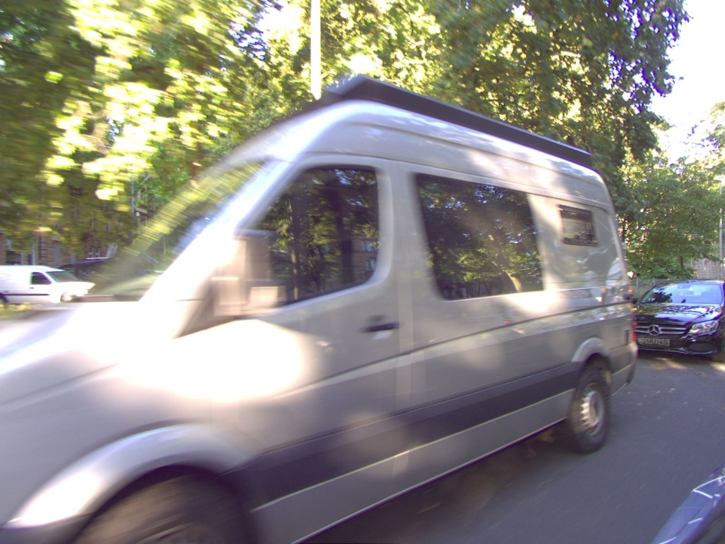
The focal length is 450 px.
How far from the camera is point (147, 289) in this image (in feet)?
6.02

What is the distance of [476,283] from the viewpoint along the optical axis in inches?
120

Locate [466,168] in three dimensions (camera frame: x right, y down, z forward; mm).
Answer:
(720, -690, 3136)

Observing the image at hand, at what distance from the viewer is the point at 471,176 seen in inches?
123

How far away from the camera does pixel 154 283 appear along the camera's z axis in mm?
1830

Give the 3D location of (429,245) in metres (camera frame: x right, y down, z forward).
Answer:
(0.42, -0.16, 2.84)

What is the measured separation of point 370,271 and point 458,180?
92 centimetres

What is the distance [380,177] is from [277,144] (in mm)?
629

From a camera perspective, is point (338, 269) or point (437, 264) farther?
point (437, 264)

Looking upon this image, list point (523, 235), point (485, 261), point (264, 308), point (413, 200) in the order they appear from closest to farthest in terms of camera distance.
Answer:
point (413, 200)
point (485, 261)
point (523, 235)
point (264, 308)

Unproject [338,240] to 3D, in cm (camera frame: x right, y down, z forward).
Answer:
(-12, -15, 223)

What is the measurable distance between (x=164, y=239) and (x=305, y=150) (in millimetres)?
1619

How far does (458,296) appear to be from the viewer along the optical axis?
9.43 feet

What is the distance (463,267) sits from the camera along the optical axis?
2981 millimetres

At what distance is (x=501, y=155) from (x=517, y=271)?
890mm

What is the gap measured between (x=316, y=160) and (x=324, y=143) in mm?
96

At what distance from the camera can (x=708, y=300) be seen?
877 cm

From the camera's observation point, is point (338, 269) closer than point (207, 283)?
No

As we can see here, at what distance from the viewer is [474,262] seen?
2986 mm

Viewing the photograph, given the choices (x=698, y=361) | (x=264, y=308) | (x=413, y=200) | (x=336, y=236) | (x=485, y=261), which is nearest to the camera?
(x=336, y=236)

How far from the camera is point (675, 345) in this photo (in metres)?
8.10

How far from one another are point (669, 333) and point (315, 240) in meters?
8.38
